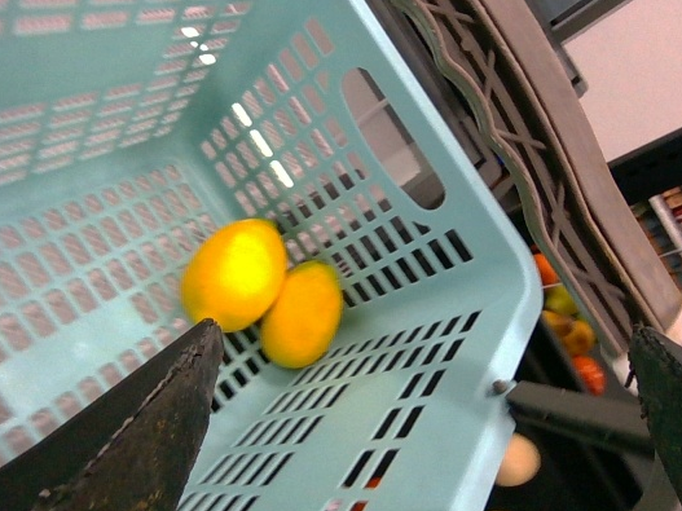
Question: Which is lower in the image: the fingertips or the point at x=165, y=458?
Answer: the point at x=165, y=458

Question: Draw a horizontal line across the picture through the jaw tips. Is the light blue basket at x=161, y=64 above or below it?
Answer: above

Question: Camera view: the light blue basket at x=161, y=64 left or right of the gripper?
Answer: left

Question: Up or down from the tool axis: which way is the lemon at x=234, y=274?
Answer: down

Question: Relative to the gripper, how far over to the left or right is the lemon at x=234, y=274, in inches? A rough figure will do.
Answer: 4 in to the left

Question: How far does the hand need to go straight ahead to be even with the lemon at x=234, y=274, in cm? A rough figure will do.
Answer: 21 cm

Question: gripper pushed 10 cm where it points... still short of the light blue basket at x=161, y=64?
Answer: yes

